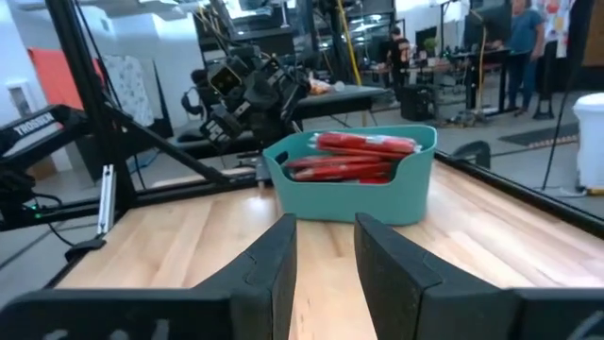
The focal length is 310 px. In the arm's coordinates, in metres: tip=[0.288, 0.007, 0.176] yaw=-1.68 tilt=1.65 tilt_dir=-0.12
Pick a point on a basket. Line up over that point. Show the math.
Basket: pixel (378, 204)
Going straight down, the gripper lands: below the picture
Error right in the picture ~ 0.087 m
Error up in the picture ~ 0.317 m
Picture right, in the arm's axes = (cos(yaw), sin(yaw)) = (cos(-1.68), sin(-1.68)) = (-0.109, -0.994)
Picture up, in the arm's axes = (-sin(yaw), cos(yaw)) = (0.994, -0.109)
Move = error right * picture right + error up * picture up = 0.087 * (-0.109, -0.994) + 0.317 * (0.994, -0.109) = (0.306, -0.121) m
Target = tip + move = (0.288, 0.007) + (0.306, -0.121) = (0.594, -0.114) m
Length of the move = sqrt(0.306**2 + (-0.121)**2) = 0.329 m
Lined up before the move (within 0.02 m)? 0.329 >= 0.02, so no
